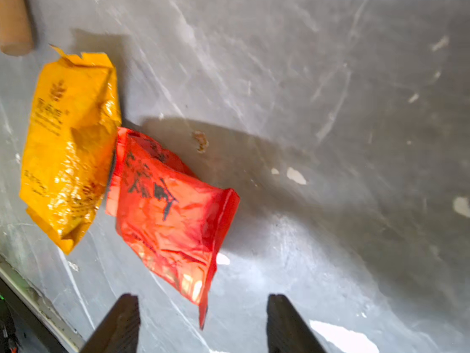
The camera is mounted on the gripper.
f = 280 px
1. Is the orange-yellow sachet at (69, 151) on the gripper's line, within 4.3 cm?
Nope
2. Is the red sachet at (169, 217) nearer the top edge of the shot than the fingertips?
Yep.
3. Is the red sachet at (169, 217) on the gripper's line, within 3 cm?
Yep
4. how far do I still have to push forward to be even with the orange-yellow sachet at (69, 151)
I'd say 7.7 cm.
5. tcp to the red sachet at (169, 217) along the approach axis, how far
3.6 cm.
